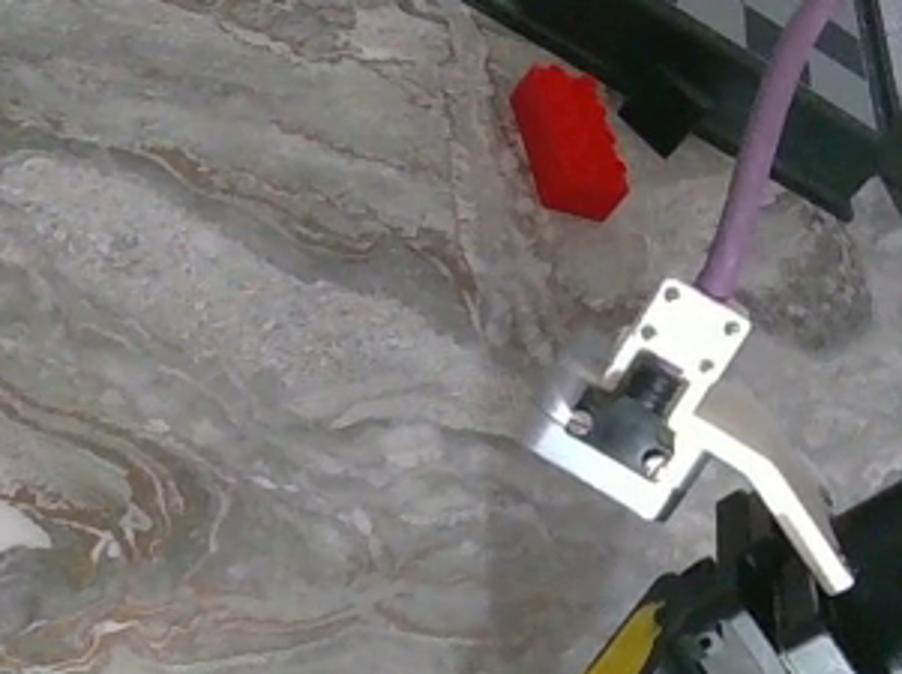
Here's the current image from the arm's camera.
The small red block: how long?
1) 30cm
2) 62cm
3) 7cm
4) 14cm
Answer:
3)
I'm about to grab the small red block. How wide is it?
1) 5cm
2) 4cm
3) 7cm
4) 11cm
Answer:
2)
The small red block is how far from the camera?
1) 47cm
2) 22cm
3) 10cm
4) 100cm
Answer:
1)
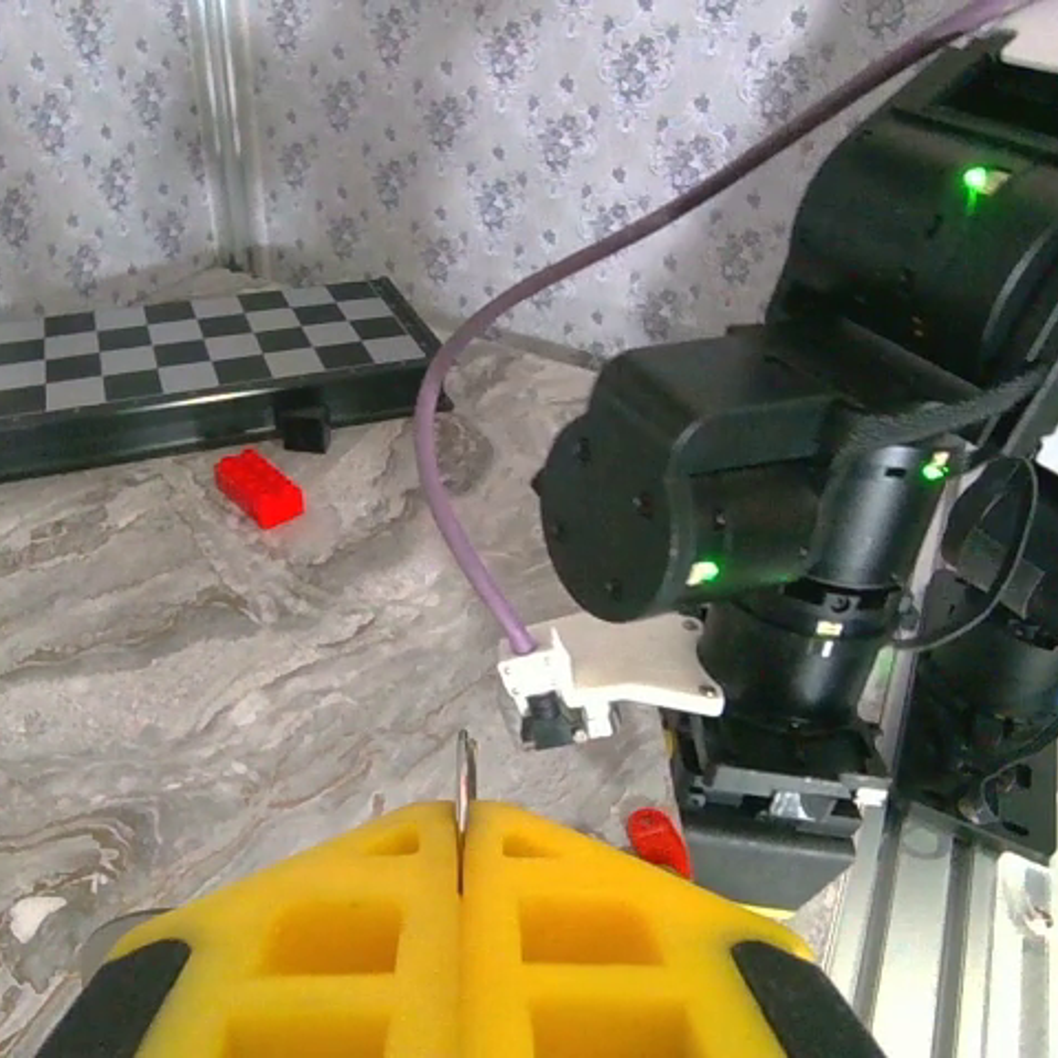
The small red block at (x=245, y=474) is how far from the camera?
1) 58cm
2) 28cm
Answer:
1)
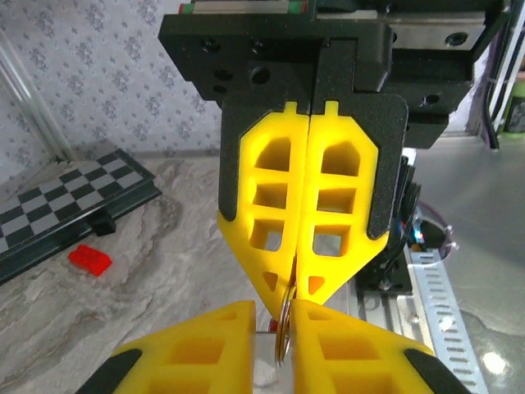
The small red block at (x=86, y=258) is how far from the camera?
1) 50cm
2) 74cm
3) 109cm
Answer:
1)
